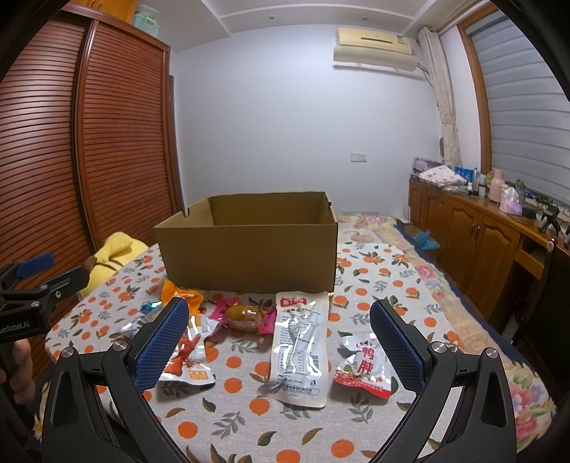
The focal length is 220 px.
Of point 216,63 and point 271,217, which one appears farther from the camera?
point 216,63

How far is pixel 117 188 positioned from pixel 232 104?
1.60 metres

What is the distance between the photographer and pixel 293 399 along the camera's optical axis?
0.562 ft

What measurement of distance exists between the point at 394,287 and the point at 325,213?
0.20m

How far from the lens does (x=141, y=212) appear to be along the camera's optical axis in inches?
40.35

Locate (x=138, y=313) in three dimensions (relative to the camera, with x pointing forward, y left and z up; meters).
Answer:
(0.303, 0.241, -0.132)

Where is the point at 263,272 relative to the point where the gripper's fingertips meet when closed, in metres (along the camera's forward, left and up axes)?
(0.212, 0.026, -0.022)

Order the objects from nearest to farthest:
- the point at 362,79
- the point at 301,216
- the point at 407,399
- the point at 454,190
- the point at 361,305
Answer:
the point at 407,399, the point at 361,305, the point at 301,216, the point at 454,190, the point at 362,79

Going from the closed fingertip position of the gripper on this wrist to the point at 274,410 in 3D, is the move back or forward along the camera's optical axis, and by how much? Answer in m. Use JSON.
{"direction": "forward", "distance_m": 0.037}

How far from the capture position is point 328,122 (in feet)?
6.26

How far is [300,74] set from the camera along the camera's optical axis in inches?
68.72

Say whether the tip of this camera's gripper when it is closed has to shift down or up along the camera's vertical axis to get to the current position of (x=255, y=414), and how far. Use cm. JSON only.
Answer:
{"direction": "down", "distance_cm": 13.9}

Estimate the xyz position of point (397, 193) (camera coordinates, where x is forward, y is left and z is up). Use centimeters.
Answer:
(207.4, -126.1, 45.4)

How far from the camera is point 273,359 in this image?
0.698 ft

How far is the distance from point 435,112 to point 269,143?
1.88 metres

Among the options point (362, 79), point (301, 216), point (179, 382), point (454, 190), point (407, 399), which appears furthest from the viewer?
point (362, 79)

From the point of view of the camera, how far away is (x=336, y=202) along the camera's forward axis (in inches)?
86.92

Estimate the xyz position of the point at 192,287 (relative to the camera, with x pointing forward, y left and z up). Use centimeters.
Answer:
(37.7, 16.2, -9.5)

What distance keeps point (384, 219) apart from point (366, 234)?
32.7cm

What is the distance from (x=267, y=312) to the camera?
286mm

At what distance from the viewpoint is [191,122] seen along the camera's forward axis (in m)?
2.03

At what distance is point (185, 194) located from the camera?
235.1cm

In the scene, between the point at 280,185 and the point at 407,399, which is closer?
the point at 407,399

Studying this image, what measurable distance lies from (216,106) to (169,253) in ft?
7.11

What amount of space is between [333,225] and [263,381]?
217 millimetres

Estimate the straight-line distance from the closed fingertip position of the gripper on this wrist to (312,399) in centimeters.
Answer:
13.5

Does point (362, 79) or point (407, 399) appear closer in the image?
point (407, 399)
